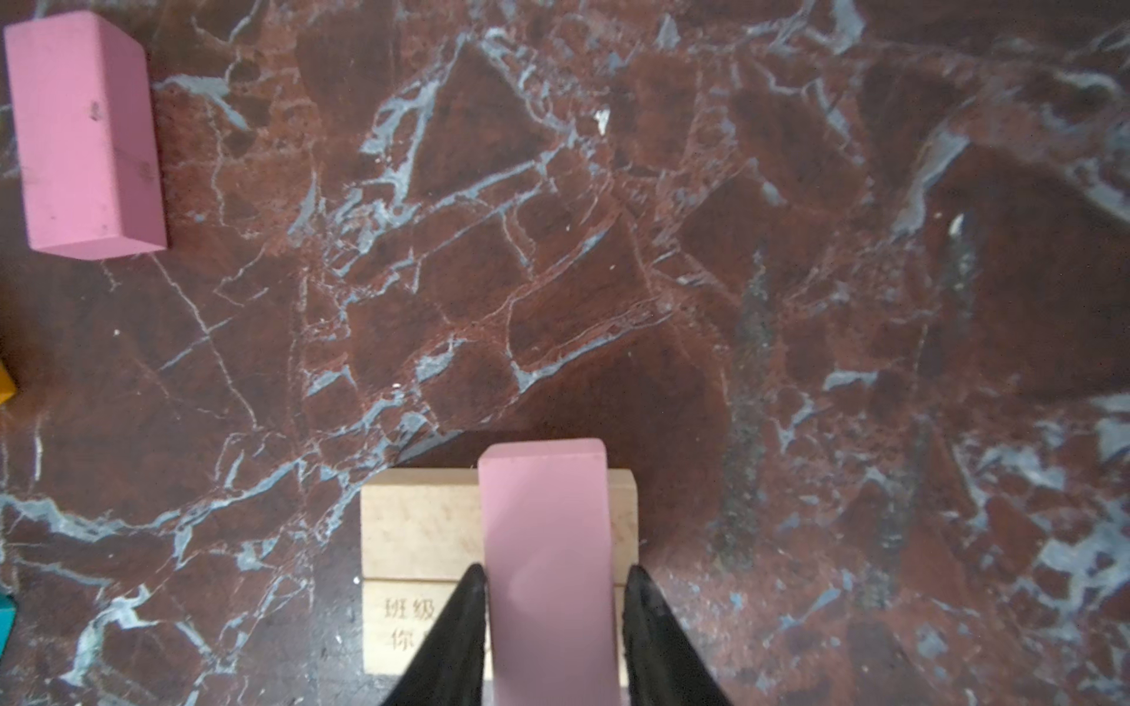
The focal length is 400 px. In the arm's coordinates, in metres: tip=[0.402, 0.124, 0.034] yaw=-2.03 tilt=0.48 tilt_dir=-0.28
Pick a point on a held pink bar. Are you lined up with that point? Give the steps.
Held pink bar: pixel (548, 519)
Where the gripper would land: (546, 583)
Error right in the image ≈ 0.002 m
Error up in the image ≈ 0.017 m
Image right, in the arm's axes = (cos(yaw), sin(yaw)) = (cos(-2.03), sin(-2.03)) = (-0.443, -0.896)
Image up, in the arm's axes = (-sin(yaw), cos(yaw)) = (0.896, -0.443)
Move = error right · image right + error up · image up = 0.002 · (-0.443, -0.896) + 0.017 · (0.896, -0.443) = (0.014, -0.009) m
Target = tip + move = (0.402, 0.124) + (0.014, -0.009) = (0.416, 0.115) m
Distance to move = √(0.014² + (-0.009)²) = 0.017 m
Lined up (within 0.02 m)? 0.017 < 0.02, so yes
